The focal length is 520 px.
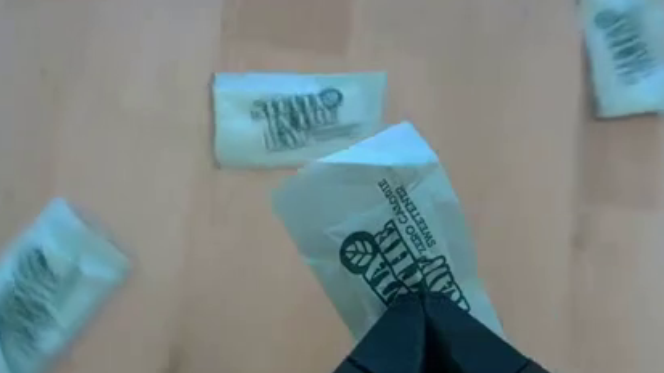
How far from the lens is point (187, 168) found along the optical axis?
18.4 centimetres

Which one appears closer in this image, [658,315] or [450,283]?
[450,283]

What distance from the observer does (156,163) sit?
18.4cm

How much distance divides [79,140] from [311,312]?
0.10m

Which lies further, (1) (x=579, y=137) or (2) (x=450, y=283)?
(1) (x=579, y=137)

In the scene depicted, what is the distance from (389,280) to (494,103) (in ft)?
0.37

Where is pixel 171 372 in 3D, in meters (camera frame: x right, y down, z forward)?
(-0.053, 0.061, 0.169)

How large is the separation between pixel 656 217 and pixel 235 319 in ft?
0.54

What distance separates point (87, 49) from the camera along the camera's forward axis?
191 mm

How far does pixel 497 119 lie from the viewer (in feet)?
0.65

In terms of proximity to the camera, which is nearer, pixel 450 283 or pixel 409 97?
pixel 450 283

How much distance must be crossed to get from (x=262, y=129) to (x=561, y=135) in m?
0.11

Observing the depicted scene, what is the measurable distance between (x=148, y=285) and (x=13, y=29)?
10.2 cm

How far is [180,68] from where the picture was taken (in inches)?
7.58

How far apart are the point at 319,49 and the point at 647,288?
0.15 metres

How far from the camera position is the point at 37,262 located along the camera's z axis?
0.17m

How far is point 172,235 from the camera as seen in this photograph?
179 millimetres

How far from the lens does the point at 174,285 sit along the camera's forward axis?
17.5 centimetres

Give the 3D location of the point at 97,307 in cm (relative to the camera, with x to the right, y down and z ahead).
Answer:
(-7.7, 4.0, 17.2)

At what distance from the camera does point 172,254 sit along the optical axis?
0.18 metres

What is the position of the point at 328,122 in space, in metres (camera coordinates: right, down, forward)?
(-0.001, -0.023, 0.192)
